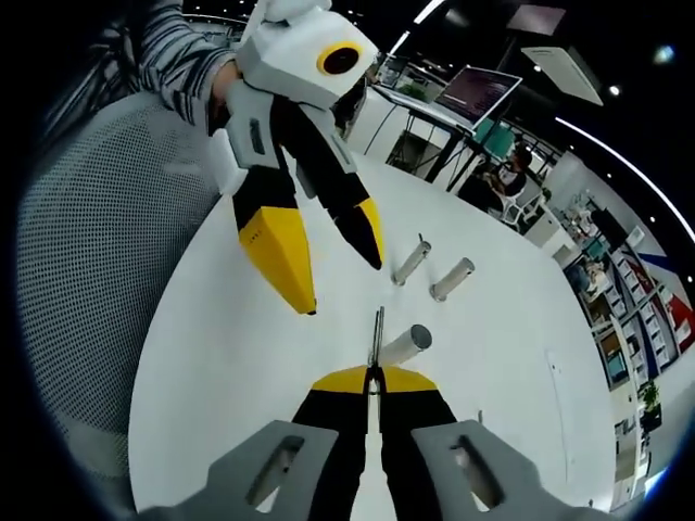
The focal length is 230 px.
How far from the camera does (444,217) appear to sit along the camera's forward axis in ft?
1.474

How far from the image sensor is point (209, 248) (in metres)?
0.195

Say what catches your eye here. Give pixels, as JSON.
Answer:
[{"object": "cotter pin", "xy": [377, 335]}]

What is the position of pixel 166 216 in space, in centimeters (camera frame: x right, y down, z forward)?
(-21.0, -5.2, 17.6)

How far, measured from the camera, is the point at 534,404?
0.731 ft

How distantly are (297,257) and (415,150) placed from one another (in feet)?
8.309

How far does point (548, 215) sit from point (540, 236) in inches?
13.81

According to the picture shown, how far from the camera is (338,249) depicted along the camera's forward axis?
26.6 centimetres

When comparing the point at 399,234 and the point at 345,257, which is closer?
the point at 345,257

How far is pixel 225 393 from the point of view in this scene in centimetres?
12.6

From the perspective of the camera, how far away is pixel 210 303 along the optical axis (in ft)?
0.537

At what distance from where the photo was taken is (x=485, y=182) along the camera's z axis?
6.345ft

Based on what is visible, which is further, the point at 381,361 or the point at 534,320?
the point at 534,320

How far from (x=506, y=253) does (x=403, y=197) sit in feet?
1.006

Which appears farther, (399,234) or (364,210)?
(399,234)

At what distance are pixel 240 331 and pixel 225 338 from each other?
0.014 meters

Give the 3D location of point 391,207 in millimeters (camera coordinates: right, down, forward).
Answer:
(50, -98, 381)

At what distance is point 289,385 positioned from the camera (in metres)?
0.152
